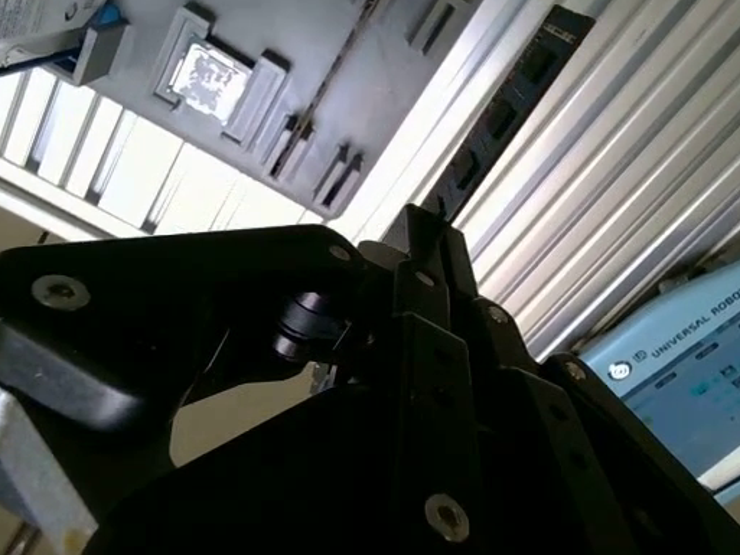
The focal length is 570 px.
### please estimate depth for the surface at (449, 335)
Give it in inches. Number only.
3.8

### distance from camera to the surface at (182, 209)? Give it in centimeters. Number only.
38.5

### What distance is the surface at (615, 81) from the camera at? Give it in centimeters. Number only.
33.2

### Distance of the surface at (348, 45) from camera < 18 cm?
no

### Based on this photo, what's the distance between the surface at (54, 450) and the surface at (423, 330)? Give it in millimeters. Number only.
54

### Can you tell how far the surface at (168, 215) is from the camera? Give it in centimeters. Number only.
38.8

